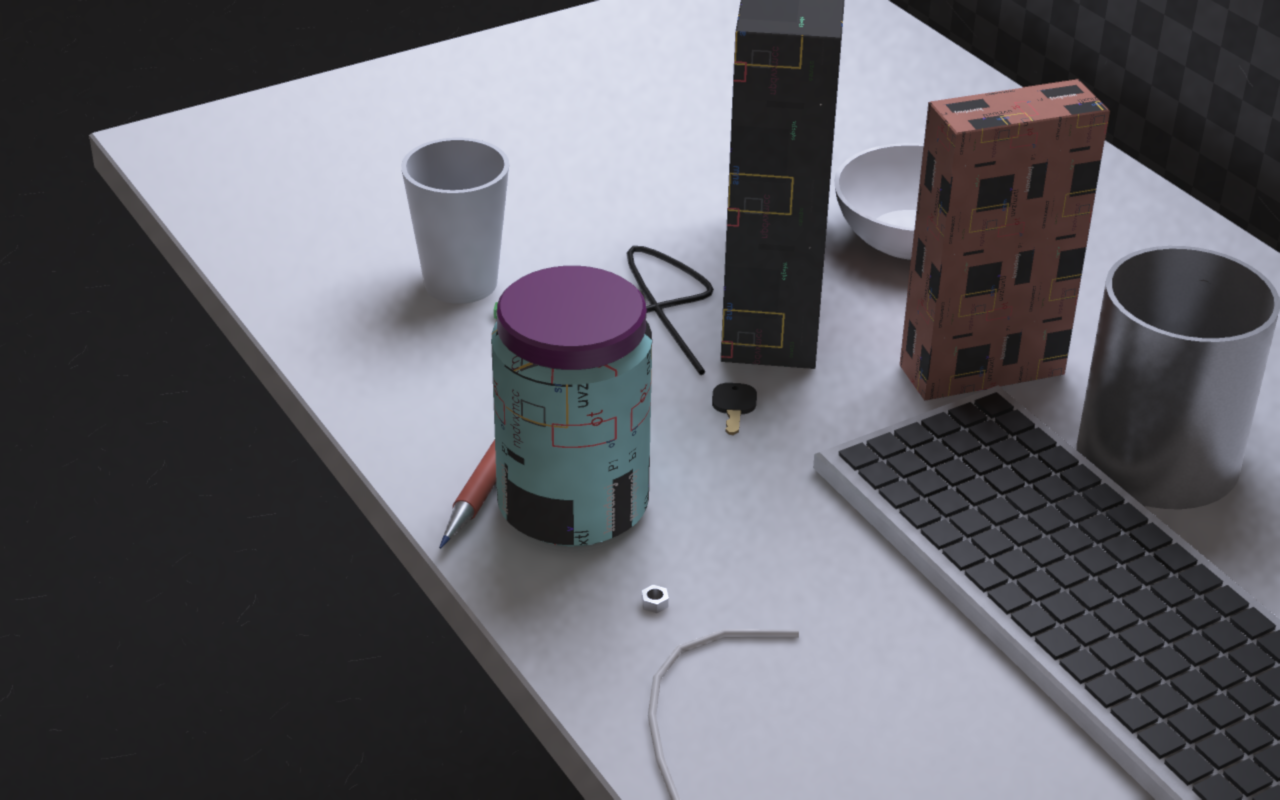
- does the key located at (x=734, y=403) exceed 200 cm in distance from the camera
A. Yes
B. No
- B. No
- Is distance camera to the jar located at (x=572, y=404) smaller than 220 cm?
A. No
B. Yes
- B. Yes
- Compute the depth of the nut located at (x=657, y=594) in camera coordinates.
A. 52.3 cm
B. 107.5 cm
C. 221.0 cm
- B. 107.5 cm
- What's the distance to the marker located at (x=472, y=494) from the camera position?
A. 112.1 cm
B. 170.2 cm
- A. 112.1 cm
- Tell me the distance from the camera to the spot at pixel (x=797, y=156).
A. 61.6 cm
B. 17.6 cm
C. 115.2 cm
D. 32.9 cm
- C. 115.2 cm
- The spot at pixel (x=625, y=334) is how far from the camera?
A. 35.0 cm
B. 72.3 cm
C. 50.3 cm
D. 103.8 cm
- D. 103.8 cm
- Guess how far the spot at pixel (x=173, y=592) is from the lens.
A. 212.7 cm
B. 422.7 cm
C. 839.9 cm
- A. 212.7 cm
